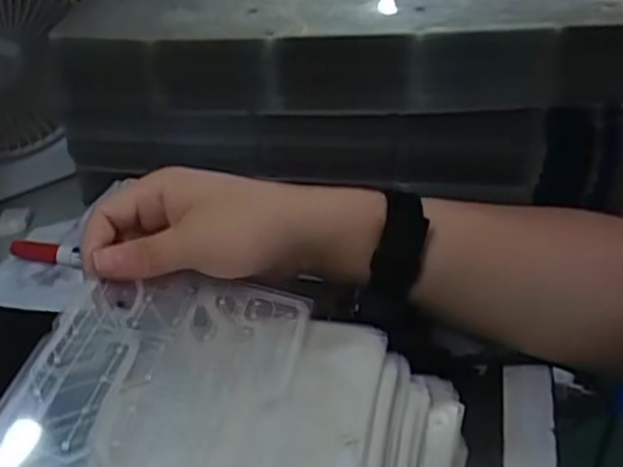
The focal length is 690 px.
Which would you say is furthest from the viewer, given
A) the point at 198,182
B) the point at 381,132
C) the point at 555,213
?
the point at 381,132

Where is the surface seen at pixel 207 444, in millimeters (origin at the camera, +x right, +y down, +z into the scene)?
(-48, 96, 315)

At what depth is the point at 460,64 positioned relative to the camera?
45.7 cm

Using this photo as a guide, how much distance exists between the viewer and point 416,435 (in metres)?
0.353

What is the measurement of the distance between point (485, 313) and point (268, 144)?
20.8cm

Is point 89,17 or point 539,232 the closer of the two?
point 539,232

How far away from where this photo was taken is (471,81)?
46.1cm

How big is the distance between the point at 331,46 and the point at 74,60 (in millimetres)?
191

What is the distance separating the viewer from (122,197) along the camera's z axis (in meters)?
0.383

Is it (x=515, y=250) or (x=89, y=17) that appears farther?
(x=89, y=17)

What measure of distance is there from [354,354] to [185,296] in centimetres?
9.7

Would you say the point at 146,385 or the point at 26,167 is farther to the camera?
the point at 26,167

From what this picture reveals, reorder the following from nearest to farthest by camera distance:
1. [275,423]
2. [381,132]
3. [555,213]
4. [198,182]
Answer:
[275,423]
[198,182]
[555,213]
[381,132]

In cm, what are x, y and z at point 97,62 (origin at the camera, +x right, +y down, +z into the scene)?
(-15.8, -12.6, 49.5)

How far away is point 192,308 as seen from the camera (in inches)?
14.70

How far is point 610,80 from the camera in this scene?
1.454 feet

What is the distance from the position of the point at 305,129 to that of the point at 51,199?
0.277m

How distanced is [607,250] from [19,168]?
19.15 inches

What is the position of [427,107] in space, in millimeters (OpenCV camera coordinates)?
(80, -88, 478)

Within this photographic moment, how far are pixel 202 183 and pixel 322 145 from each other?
0.486 ft

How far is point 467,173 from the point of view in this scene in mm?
500

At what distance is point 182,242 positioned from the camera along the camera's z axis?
369 millimetres

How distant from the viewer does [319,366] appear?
14.02 inches
